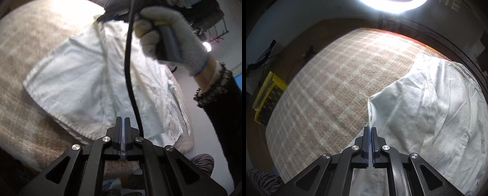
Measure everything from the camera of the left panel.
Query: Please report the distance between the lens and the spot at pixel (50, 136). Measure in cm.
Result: Its depth is about 9.7 cm.
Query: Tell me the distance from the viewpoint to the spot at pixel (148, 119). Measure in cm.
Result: Maybe 18.7 cm.
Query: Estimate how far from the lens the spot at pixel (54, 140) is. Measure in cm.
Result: Maybe 9.9 cm.
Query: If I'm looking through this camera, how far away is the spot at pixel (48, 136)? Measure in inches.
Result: Estimated at 3.8 in.
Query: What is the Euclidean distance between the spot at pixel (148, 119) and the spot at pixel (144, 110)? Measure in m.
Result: I get 0.021 m.
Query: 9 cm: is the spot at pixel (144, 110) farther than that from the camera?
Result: yes
